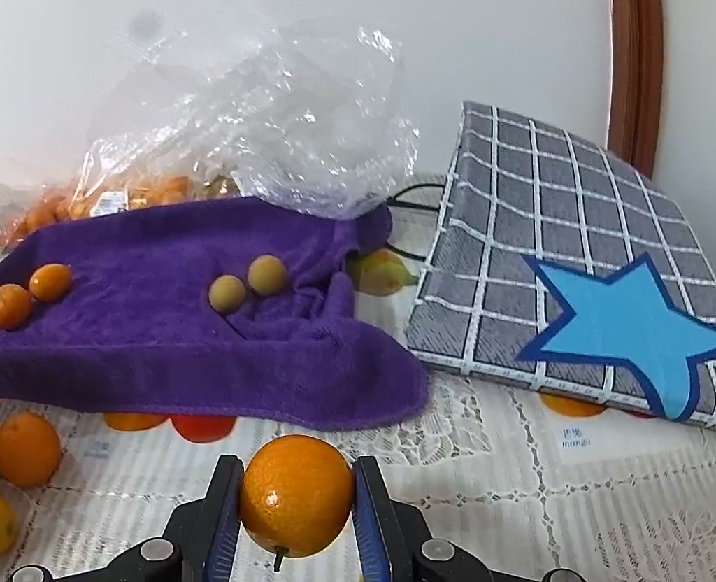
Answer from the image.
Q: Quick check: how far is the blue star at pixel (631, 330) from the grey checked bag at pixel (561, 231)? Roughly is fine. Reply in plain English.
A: The distance separating the blue star at pixel (631, 330) and the grey checked bag at pixel (561, 231) is roughly 111 mm.
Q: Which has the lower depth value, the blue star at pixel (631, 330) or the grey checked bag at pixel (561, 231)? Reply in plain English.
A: Between the blue star at pixel (631, 330) and the grey checked bag at pixel (561, 231), the lens is nearest to the blue star.
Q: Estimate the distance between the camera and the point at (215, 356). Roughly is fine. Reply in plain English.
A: From where the picture was taken, the point at (215, 356) is about 199 mm away.
